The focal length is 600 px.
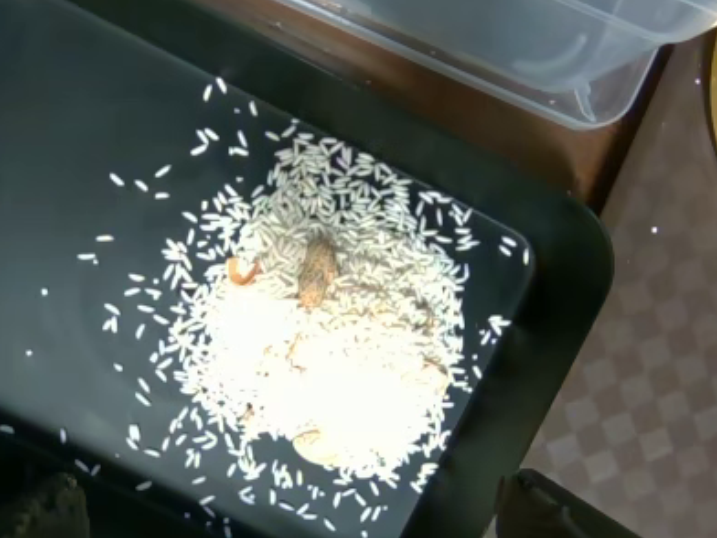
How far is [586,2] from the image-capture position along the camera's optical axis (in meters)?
0.18

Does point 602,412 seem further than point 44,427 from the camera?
Yes

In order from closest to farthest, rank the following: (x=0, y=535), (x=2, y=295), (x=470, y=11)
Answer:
1. (x=0, y=535)
2. (x=2, y=295)
3. (x=470, y=11)

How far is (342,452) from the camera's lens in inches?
9.49

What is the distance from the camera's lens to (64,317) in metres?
0.23

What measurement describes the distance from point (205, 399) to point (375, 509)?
8.4cm

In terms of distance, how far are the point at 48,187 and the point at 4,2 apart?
0.07 meters

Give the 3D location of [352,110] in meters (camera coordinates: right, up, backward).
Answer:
(-0.003, 0.058, -0.224)

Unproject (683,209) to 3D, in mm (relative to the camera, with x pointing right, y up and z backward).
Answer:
(133, 24, -263)

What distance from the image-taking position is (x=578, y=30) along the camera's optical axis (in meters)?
0.24

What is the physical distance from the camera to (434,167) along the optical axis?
0.24 m

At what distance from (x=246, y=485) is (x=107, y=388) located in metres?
0.07

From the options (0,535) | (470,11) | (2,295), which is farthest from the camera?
(470,11)

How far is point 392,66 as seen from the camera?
9.68 inches

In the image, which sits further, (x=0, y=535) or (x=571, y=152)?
(x=571, y=152)

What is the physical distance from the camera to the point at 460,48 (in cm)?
24.4

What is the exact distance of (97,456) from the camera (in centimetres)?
22.7

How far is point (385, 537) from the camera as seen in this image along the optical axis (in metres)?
0.24

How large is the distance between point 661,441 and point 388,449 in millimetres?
116

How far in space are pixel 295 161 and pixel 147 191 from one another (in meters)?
0.06

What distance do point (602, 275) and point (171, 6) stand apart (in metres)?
0.18

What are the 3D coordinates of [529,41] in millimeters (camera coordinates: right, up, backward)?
(66, 89, -245)
